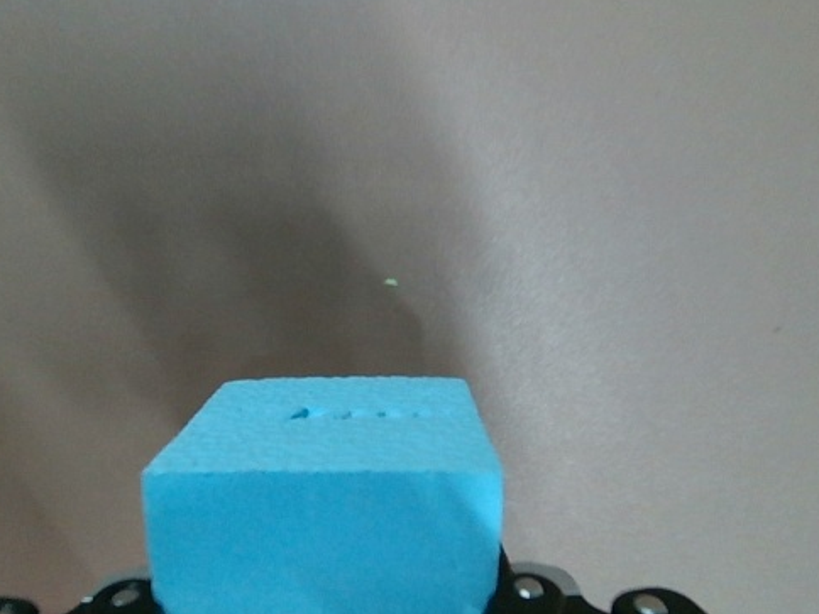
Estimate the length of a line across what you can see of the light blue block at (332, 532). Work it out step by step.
True size: about 5.8 cm
Endpoints: (148, 532), (500, 532)
Size in pixels = 500 - 148 = 352 px
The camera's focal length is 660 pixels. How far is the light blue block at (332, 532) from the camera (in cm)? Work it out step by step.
Depth = focal length * true size / size in pixels = 660 * 5.8 / 352 = 10.9 cm
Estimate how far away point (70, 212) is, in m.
0.200
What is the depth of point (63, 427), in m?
0.207
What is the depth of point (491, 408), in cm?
20.6
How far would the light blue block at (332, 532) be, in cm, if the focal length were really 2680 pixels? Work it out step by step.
Depth = focal length * true size / size in pixels = 2680 * 5.8 / 352 = 44.2 cm
